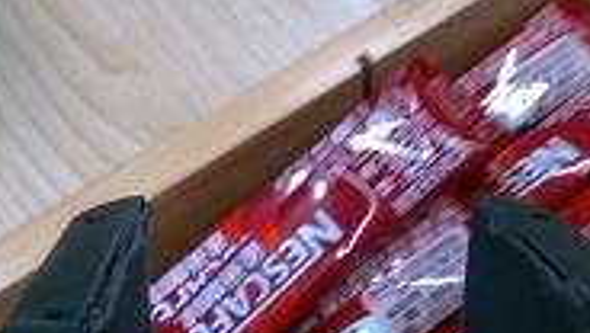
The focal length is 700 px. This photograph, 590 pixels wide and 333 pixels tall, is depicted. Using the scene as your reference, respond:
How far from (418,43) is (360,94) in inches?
0.71

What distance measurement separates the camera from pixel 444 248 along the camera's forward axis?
0.14m

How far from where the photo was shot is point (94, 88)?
0.26 m

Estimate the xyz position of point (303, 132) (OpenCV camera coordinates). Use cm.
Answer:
(0.2, -0.8, 16.6)

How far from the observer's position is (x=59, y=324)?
6.7cm

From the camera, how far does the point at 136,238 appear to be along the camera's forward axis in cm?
9.2

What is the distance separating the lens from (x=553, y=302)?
3.09 inches

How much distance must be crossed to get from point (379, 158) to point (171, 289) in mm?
55

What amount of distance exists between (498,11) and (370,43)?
0.122 ft

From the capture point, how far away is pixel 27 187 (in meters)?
0.24

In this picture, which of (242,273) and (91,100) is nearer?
(242,273)

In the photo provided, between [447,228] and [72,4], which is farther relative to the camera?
[72,4]

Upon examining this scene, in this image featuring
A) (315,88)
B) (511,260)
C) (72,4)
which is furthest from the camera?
(72,4)

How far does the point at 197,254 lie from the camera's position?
159 mm

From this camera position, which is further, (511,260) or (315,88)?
(315,88)

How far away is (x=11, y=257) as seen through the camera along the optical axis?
0.15 m

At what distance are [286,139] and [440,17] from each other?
0.153 ft

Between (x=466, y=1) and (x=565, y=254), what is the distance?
0.330 ft

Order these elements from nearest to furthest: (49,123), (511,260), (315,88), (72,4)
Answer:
(511,260) → (315,88) → (49,123) → (72,4)

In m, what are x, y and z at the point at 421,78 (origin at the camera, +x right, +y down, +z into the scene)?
(0.027, -0.019, 0.153)

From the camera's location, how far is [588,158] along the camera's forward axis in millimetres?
163

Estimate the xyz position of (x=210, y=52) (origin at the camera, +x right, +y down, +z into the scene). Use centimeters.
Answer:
(-3.3, -4.3, 26.6)

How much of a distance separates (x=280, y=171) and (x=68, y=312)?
102 mm
